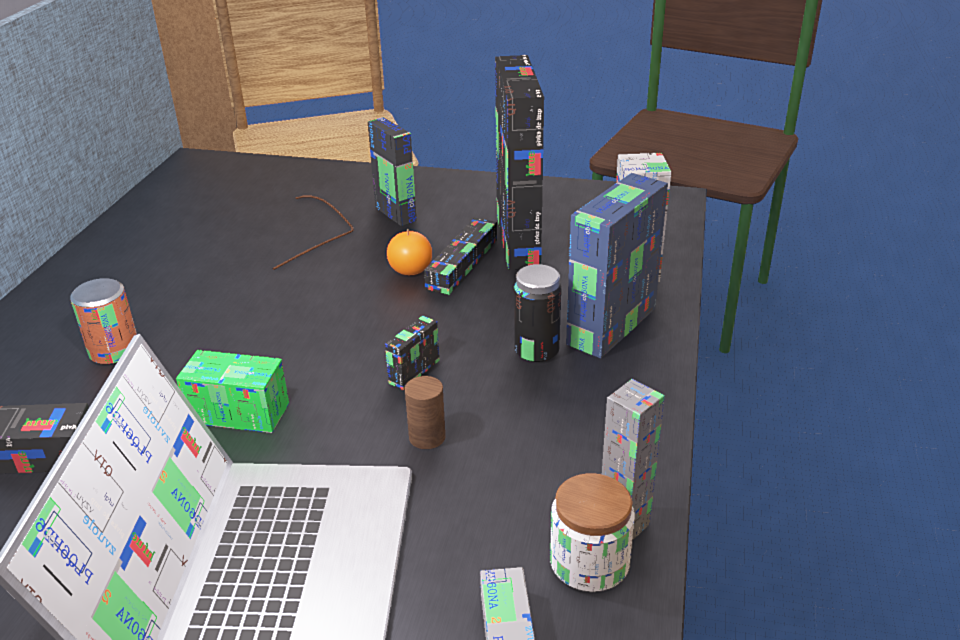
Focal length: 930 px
the box seen at column 634, row 445 range from camera ... 3.2 feet
the spot at column 244, row 526 depth from viewpoint ... 3.6 feet
the can seen at column 103, row 319 camera distance ... 4.4 feet
camera-nearest of the spot at column 346, row 603 and the cylinder seen at column 425, row 412 ... the spot at column 346, row 603
closest between the spot at column 279, row 395 and the spot at column 219, row 263 ... the spot at column 279, row 395
the spot at column 434, row 433 camera range ... 4.0 feet
